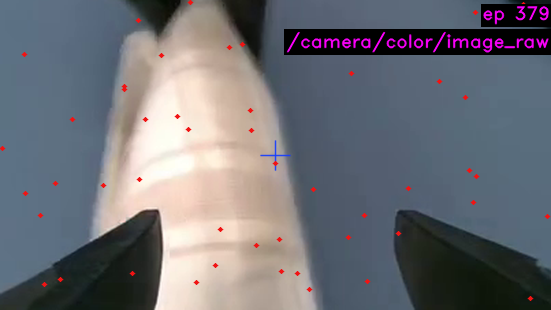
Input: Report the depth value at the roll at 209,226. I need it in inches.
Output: That's 6.5 inches.
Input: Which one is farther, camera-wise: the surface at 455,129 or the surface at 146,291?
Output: The more distant is the surface at 455,129.
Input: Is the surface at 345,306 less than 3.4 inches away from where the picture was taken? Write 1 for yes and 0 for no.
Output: 0
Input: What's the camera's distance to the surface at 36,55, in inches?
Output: Approximately 10.7 inches.
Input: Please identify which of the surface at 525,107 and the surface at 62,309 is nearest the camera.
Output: The surface at 62,309 is closer.
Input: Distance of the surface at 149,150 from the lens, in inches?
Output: Depth: 7.2 inches.
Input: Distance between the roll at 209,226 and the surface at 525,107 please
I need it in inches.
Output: About 8.6 inches.
